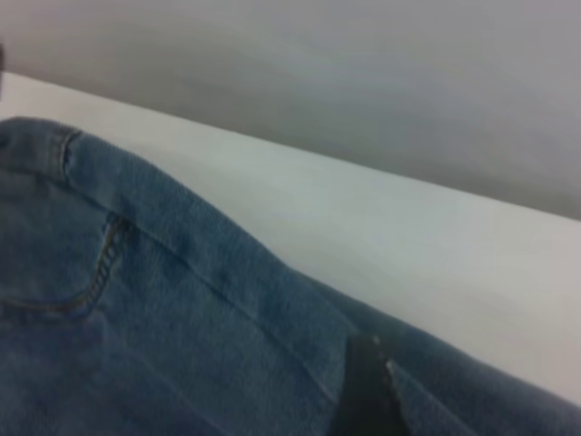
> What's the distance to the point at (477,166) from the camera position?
Approximately 14.8 inches.
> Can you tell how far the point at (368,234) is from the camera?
Around 10.9 inches.
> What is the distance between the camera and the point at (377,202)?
Roughly 11.4 inches.
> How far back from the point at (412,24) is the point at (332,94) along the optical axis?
That's about 2.5 inches.
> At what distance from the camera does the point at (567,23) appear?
Around 10.9 inches.
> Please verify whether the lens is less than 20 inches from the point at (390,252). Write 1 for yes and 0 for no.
1
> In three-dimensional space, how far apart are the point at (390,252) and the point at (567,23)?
I get 5.7 inches.
